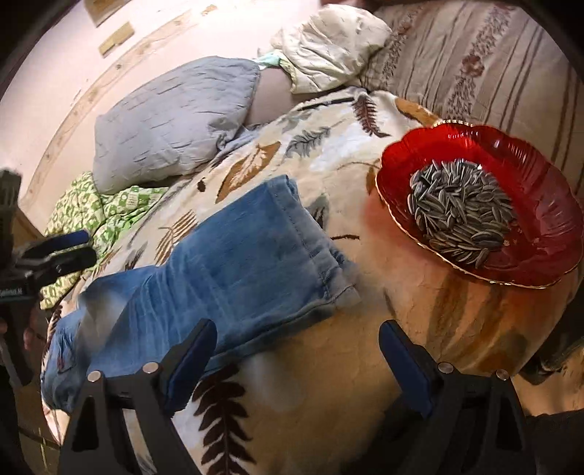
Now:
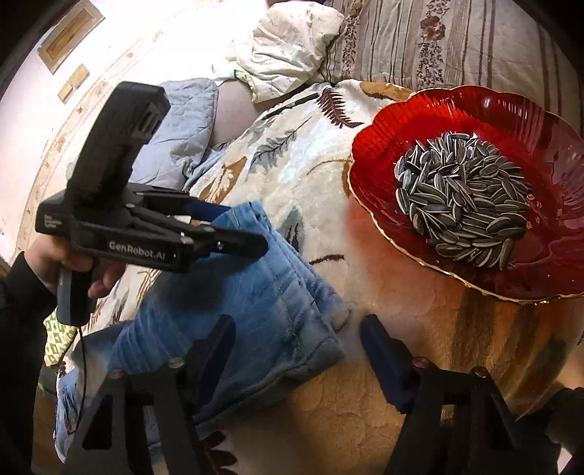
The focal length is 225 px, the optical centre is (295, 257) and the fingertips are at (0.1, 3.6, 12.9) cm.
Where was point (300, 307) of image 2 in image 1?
[330, 265]
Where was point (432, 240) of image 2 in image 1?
[428, 236]
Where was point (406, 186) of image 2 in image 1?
[416, 194]
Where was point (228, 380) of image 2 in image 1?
[256, 315]
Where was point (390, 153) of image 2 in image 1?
[410, 166]
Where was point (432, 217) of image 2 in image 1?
[431, 220]
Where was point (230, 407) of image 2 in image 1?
[258, 337]
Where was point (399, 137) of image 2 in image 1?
[420, 155]
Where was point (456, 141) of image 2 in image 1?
[465, 168]
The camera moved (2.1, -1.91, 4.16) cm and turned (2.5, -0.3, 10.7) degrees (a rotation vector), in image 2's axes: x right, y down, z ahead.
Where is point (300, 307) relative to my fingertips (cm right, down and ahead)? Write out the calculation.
Same point in image 1: (330, 265)
Lens distortion: small
Without the rotation = (330, 265) rotated by (-2.5, 0.3, -10.7) degrees = (333, 268)
Disparity in y = 268 - 307 = -39 px
Pixels from centre = 268 - 257 = 11 px
Depth = (focal length * move down - pixels from centre * move ahead) / disparity = (225 * (-1.91) - 11 * 4.16) / (-39) = (-429.75 - 45.76) / (-39) = -475.51 / (-39) = 12.2 cm
Right of the camera = (x - centre x) * depth / focal length = (300 - 295) * 12.2 / 225 = 0.3 cm
Down from the camera = (y - centre y) * depth / focal length = (307 - 257) * 12.2 / 225 = 2.7 cm
From the fingertips = (right, down, depth) - fingertips = (0.3, 2.7, 12.2) - (0.1, 3.6, 12.9) = (0.2, -0.9, -0.7) cm
Between the fingers? maybe
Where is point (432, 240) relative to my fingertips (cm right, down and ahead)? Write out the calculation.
Same point in image 1: (428, 236)
Lens distortion: too large to triangulate
Depth ~ 11.7 cm
Right of the camera ~ 8.2 cm
Down from the camera ~ -1.0 cm
From the fingertips = (right, down, depth) - fingertips = (8.2, -1.0, 11.7) - (0.1, 3.6, 12.9) = (8.1, -4.6, -1.2) cm
Between the fingers? no
